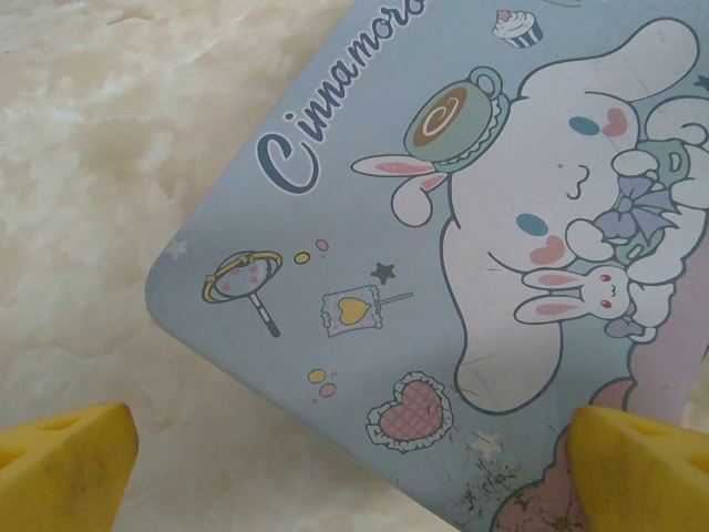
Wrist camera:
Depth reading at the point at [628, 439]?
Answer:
The camera is separated from the point at [628, 439] by 7.6 cm.
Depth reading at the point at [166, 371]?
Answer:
The camera is separated from the point at [166, 371] by 18.7 cm.
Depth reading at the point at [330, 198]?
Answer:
The camera is separated from the point at [330, 198] by 11.3 cm.
